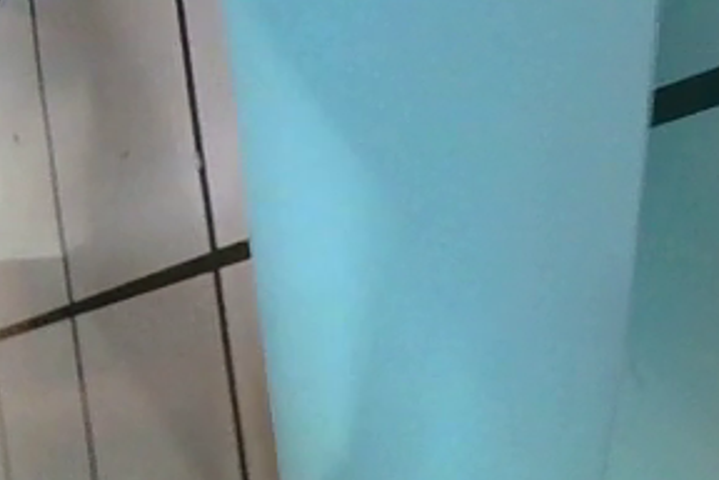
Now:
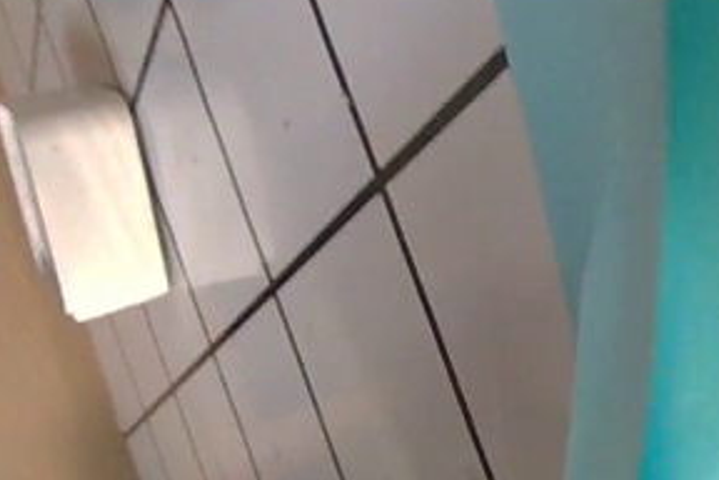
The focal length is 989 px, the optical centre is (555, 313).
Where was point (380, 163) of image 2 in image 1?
[219, 243]
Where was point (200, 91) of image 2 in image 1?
[39, 74]
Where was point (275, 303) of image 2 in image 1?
[70, 326]
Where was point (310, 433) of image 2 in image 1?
[77, 473]
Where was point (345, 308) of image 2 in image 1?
[145, 369]
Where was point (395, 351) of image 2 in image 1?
[190, 437]
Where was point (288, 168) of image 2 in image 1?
[116, 199]
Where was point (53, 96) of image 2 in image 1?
out of view
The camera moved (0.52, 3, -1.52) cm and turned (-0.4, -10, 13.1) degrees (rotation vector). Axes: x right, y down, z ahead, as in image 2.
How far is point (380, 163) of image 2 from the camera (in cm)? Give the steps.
Same point in image 1: (219, 243)
Lens distortion: small
With the camera's turn undone = (219, 243) rotated by (0.4, 10, -13.1) degrees = (394, 295)
Parallax in y = 295 - 163 = 132 px
Pixels from centre = 295 - 313 = -18 px
Depth = (focal length * move down - pixels from centre * move ahead) / parallax = (989 * 3 - (-18) * (-1.52)) / 132 = (2967 - 27.36) / 132 = 2939.64 / 132 = 22.3 cm
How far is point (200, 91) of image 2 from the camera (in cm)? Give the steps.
Same point in image 1: (39, 74)
Lens distortion: small
With the camera's turn undone = (39, 74) rotated by (0.4, 10, -13.1) degrees = (203, 180)
Parallax in y = 180 - 91 = 89 px
Pixels from centre = 180 - 313 = -133 px
Depth = (focal length * move down - pixels from centre * move ahead) / parallax = (989 * 3 - (-133) * (-1.52)) / 89 = (2967 - 202.16) / 89 = 2764.84 / 89 = 31.1 cm
